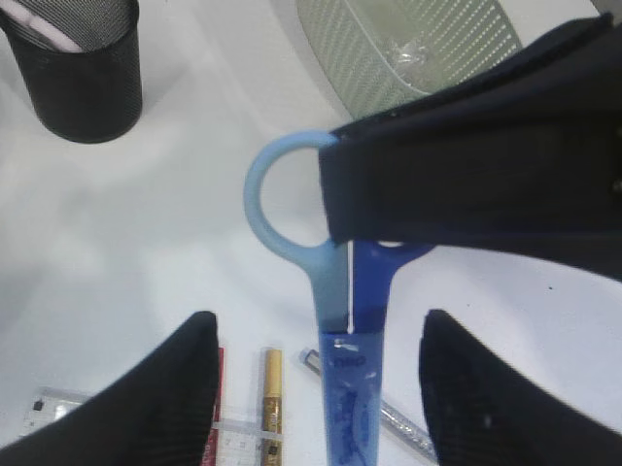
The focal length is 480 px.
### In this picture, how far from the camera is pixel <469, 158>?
~7.8cm

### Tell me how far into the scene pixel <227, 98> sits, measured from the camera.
~41.6cm

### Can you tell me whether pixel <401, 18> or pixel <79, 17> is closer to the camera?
pixel <79, 17>

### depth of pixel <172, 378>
~8.6cm

